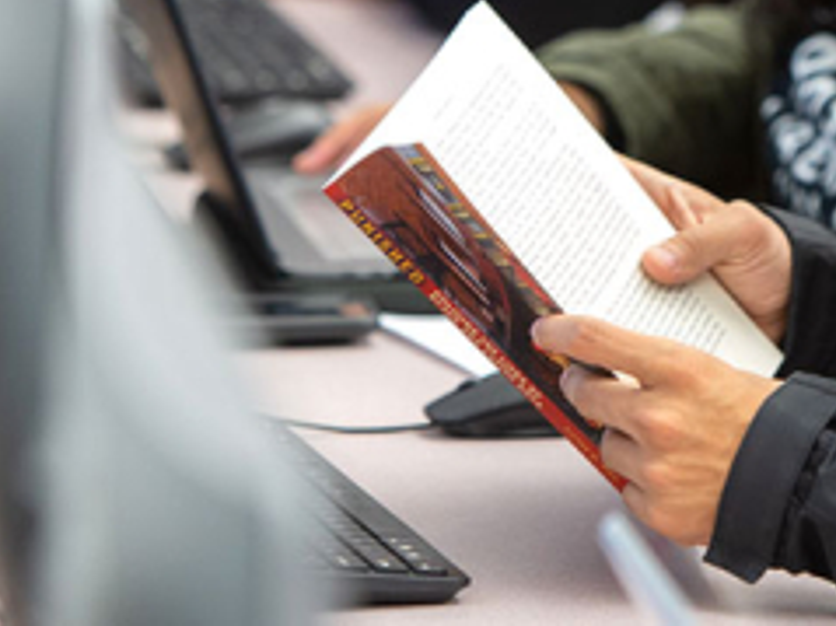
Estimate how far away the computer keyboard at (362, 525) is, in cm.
225.3
